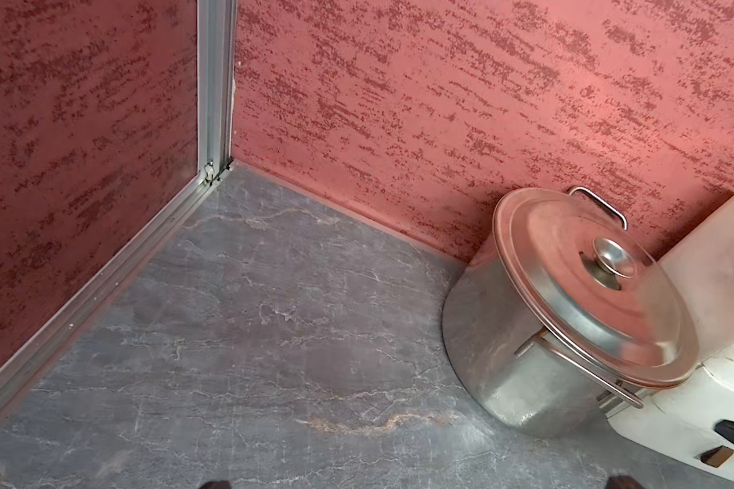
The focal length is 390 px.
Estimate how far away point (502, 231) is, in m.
0.413
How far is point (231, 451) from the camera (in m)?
0.341
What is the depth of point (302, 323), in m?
0.447
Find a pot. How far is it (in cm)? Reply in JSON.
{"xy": [568, 332], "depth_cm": 36.3}
